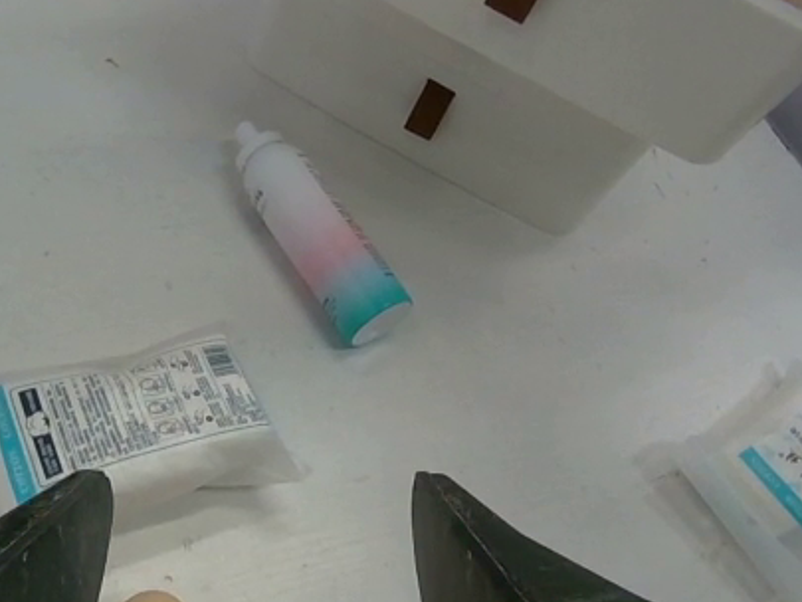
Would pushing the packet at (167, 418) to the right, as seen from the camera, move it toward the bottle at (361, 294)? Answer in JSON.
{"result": "yes"}
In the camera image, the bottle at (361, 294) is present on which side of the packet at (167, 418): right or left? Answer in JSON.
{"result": "right"}
